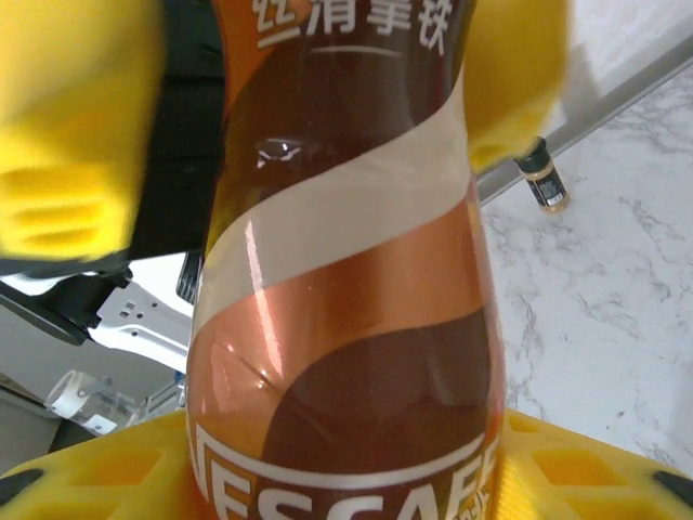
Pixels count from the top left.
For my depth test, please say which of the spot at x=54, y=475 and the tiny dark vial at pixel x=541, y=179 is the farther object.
tiny dark vial at pixel x=541, y=179
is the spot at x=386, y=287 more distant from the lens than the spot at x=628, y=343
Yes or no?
No.
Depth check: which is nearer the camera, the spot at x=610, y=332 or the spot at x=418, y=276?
spot at x=418, y=276
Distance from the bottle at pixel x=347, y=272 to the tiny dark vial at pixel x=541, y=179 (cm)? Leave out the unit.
54.0
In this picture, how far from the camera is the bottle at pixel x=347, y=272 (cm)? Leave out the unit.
5.7
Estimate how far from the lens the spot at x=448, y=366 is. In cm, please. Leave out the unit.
6.0
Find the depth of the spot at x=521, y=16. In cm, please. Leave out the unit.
7.4
